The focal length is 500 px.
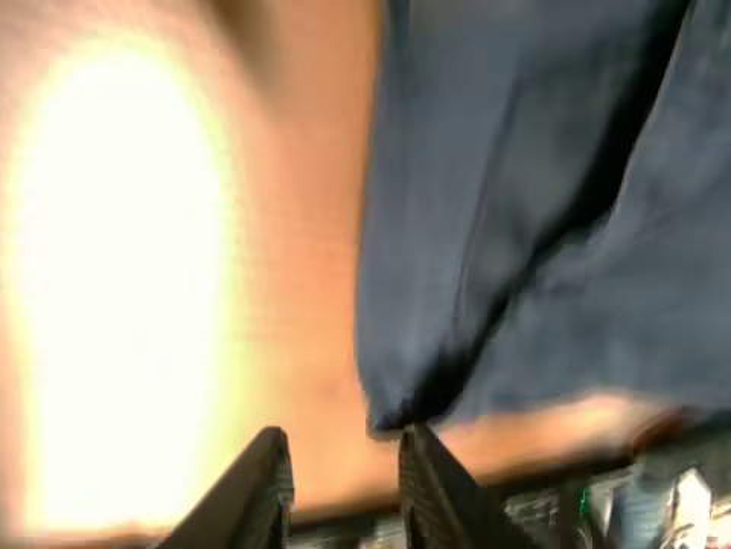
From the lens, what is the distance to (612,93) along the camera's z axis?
0.506ft

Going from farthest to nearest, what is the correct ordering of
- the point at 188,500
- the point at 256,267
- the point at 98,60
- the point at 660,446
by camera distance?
the point at 660,446
the point at 188,500
the point at 256,267
the point at 98,60

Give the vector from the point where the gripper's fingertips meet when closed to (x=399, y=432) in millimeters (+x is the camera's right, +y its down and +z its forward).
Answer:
(25, 59, 198)

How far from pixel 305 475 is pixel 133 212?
0.221 metres

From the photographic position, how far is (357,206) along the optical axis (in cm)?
15.0

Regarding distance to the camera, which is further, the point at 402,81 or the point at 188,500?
the point at 188,500

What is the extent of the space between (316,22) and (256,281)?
0.081m

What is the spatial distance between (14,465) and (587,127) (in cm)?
24.2

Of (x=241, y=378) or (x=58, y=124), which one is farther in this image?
(x=241, y=378)

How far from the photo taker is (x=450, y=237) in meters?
0.177

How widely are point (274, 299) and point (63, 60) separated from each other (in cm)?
9.5

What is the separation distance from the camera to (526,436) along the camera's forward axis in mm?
395

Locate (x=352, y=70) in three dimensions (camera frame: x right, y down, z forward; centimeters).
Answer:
(-0.3, -4.8, 11.7)

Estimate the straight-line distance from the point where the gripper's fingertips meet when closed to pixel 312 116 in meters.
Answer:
0.078

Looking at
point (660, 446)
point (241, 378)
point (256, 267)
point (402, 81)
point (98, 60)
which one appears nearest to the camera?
point (98, 60)

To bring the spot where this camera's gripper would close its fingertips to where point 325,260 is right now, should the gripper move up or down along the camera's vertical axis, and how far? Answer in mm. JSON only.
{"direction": "up", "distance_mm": 39}

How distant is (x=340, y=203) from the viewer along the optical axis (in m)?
0.147

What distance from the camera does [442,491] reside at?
0.218ft

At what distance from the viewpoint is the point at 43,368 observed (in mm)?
152

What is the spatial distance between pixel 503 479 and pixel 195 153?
43.9cm

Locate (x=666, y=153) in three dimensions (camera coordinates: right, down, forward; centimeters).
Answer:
(10.9, -4.4, 18.3)

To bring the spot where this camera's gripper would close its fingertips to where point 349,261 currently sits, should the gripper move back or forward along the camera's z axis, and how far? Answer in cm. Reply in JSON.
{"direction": "forward", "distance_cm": 7.2}

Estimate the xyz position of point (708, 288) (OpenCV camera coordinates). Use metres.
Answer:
(0.194, 0.008, 0.286)

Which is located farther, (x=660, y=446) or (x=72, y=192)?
(x=660, y=446)

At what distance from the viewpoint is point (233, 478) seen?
0.070 metres

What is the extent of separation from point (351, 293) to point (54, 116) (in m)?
0.108

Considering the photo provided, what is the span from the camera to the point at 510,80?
13.6cm
